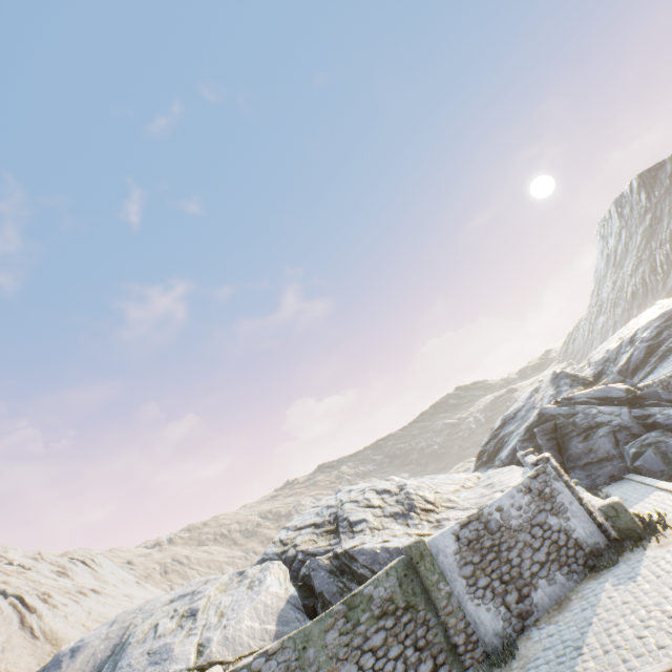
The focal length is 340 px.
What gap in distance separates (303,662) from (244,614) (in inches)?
133

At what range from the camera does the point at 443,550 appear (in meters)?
10.2

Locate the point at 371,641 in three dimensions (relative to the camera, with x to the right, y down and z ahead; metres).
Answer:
(0.93, 8.04, 8.85)

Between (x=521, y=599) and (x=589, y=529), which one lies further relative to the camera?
(x=589, y=529)

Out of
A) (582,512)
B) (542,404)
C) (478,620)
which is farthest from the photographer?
(542,404)

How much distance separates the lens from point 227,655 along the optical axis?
9734mm

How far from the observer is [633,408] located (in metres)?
18.8

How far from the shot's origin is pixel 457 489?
2239 centimetres

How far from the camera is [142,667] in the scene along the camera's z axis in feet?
32.0

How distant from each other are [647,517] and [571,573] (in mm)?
3684

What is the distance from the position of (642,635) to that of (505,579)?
346cm

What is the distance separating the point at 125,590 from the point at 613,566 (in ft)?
228

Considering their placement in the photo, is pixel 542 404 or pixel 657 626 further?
pixel 542 404

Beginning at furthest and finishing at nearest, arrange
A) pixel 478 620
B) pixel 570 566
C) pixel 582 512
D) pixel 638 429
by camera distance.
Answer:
1. pixel 638 429
2. pixel 582 512
3. pixel 570 566
4. pixel 478 620

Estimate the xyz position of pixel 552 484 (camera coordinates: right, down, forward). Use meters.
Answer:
(7.56, 5.18, 11.71)

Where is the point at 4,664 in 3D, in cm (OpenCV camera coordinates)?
(-2288, 2266, 2320)

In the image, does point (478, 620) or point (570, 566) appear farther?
point (570, 566)

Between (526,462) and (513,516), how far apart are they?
682cm

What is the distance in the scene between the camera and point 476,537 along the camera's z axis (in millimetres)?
10523

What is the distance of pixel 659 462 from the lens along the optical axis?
15.6m

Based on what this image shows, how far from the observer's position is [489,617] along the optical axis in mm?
9422

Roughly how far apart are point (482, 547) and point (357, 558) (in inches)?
176

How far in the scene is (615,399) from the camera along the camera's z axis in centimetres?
1955
